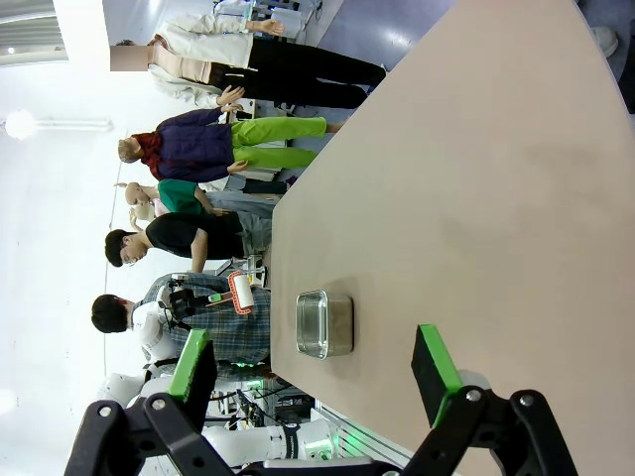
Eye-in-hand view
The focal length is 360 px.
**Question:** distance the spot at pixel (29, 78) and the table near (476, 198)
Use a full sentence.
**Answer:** Going straight from the spot at pixel (29, 78) to the table near (476, 198) covers 6672 mm.

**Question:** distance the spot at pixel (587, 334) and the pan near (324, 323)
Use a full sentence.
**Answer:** Going straight from the spot at pixel (587, 334) to the pan near (324, 323) covers 454 mm.

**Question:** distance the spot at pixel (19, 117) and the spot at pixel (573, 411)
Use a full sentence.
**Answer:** Going straight from the spot at pixel (19, 117) to the spot at pixel (573, 411) covers 6455 mm.

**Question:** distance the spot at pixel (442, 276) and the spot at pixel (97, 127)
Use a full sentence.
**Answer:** Going straight from the spot at pixel (442, 276) to the spot at pixel (97, 127) covers 5709 mm.

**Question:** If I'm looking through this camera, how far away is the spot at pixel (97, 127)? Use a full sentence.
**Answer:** The distance between the lens and the spot at pixel (97, 127) is 4546 mm.

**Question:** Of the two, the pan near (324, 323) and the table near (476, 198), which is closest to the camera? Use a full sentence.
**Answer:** Weighing the pan near (324, 323) against the table near (476, 198) for camera distance, the nearer is the table.

